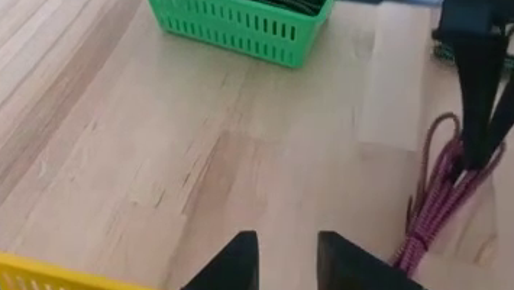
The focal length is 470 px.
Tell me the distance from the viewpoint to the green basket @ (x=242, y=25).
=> That's 35.1 cm.
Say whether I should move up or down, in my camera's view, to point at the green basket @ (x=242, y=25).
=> I'd say up.
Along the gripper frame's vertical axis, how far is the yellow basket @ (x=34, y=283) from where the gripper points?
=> You'd move 6.0 cm down.
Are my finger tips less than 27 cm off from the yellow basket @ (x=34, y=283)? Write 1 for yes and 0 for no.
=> 1
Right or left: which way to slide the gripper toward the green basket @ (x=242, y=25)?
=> Easy: left.
